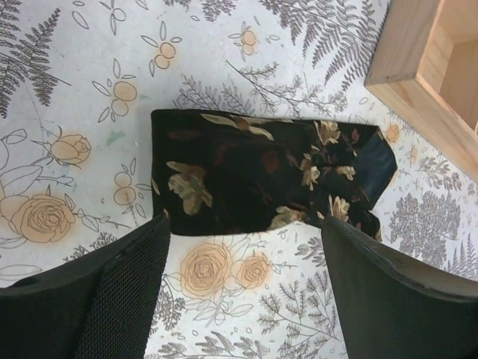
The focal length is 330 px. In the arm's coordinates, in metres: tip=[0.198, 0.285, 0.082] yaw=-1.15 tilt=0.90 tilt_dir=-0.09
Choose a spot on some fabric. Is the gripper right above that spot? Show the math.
Fabric: pixel (252, 173)
Spot straight below the gripper: (228, 217)
Offset right in the picture: about 0.013 m
Offset up in the picture: about 0.022 m
Picture right, in the arm's axes = (cos(yaw), sin(yaw)) = (cos(-1.15), sin(-1.15)) = (0.408, -0.913)
Picture up, in the arm's axes = (-sin(yaw), cos(yaw)) = (0.913, 0.408)
Move = offset right * picture right + offset up * picture up = 0.013 * (0.408, -0.913) + 0.022 * (0.913, 0.408) = (0.025, -0.003) m
Goal = tip + move = (0.198, 0.285) + (0.025, -0.003) = (0.223, 0.282) m
Length of the move = sqrt(0.025^2 + (-0.003)^2) = 0.025 m
Lined up (within 0.02 m)? 0.025 >= 0.02, so no
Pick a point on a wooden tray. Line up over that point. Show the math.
Wooden tray: pixel (467, 69)
Spot straight below the gripper: (228, 217)
Offset right in the picture: about 0.303 m
Offset up in the picture: about 0.114 m
Picture right, in the arm's axes = (cos(yaw), sin(yaw)) = (cos(-1.15), sin(-1.15)) = (0.408, -0.913)
Picture up, in the arm's axes = (-sin(yaw), cos(yaw)) = (0.913, 0.408)
Move = offset right * picture right + offset up * picture up = 0.303 * (0.408, -0.913) + 0.114 * (0.913, 0.408) = (0.228, -0.230) m
Goal = tip + move = (0.198, 0.285) + (0.228, -0.230) = (0.426, 0.055) m
Length of the move = sqrt(0.228^2 + (-0.230)^2) = 0.324 m
Lined up already (within 0.02 m)? 0.324 >= 0.02, so no
